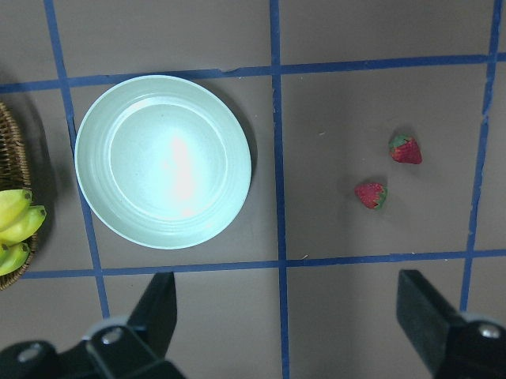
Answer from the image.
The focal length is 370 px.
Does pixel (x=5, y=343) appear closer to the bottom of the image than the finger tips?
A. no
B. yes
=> B
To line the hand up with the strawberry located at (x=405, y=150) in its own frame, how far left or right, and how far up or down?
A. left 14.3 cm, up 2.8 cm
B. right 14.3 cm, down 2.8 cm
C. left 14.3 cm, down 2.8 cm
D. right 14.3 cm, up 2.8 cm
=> D
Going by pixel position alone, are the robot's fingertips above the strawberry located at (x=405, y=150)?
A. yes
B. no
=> B
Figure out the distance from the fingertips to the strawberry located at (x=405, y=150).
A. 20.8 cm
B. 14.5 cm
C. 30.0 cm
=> C
